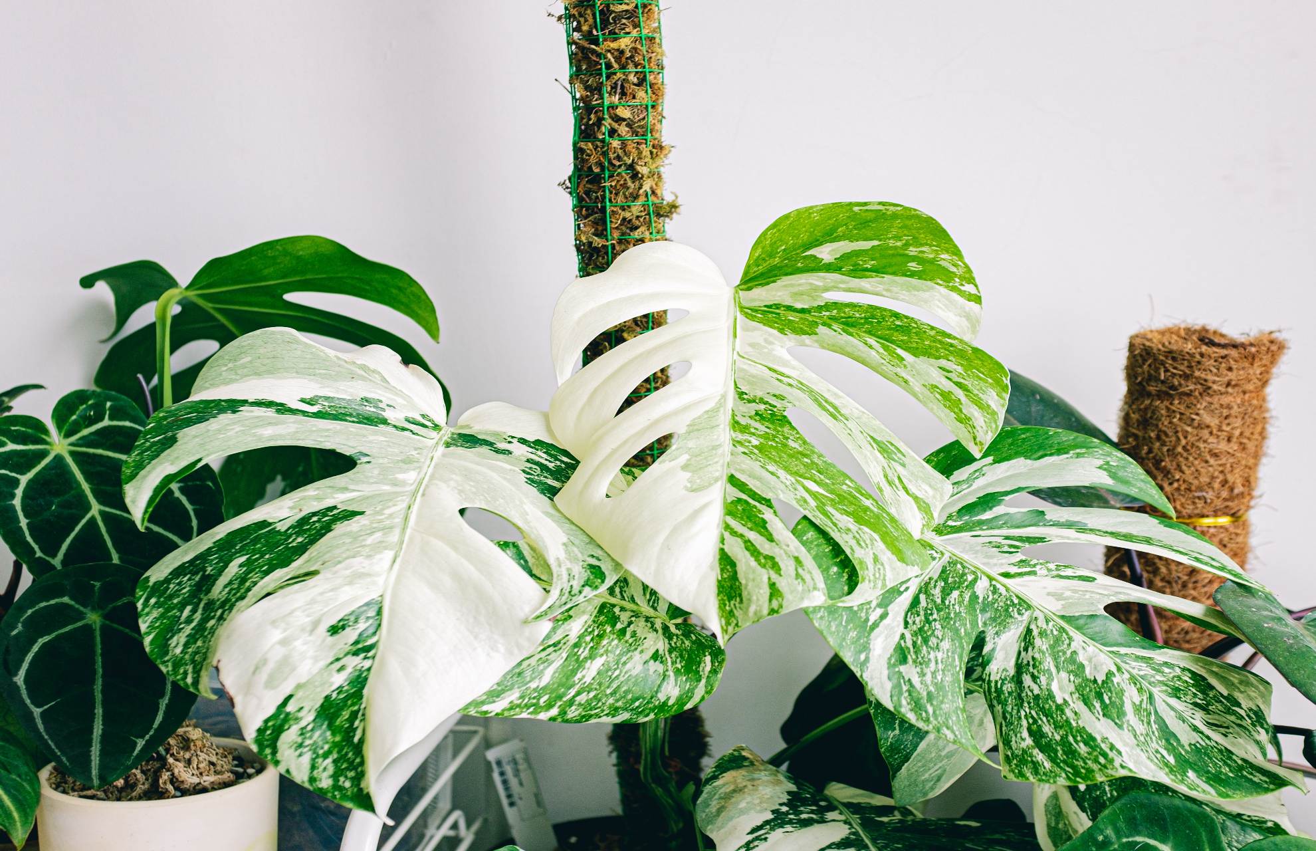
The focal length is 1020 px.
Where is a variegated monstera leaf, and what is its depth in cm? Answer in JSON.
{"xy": [353, 555], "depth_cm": 53.4}
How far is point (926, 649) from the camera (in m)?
0.612
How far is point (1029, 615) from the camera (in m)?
0.638
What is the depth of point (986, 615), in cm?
64.1
